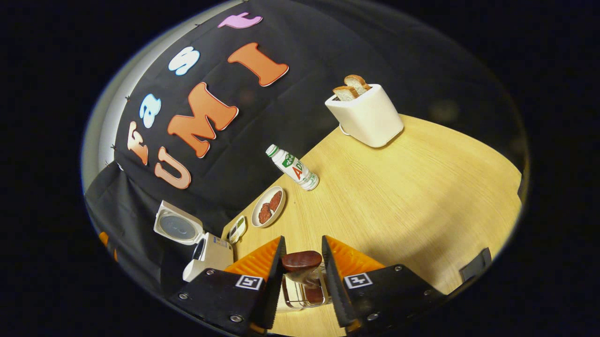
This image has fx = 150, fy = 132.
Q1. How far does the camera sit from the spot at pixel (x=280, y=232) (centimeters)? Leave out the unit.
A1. 42.6

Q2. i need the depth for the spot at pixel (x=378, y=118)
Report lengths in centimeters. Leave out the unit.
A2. 27.8

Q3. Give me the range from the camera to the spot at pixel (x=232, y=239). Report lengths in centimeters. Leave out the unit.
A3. 60.7

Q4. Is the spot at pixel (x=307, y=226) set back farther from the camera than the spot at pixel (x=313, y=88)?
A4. No

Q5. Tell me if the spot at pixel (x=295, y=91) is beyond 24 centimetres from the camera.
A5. Yes

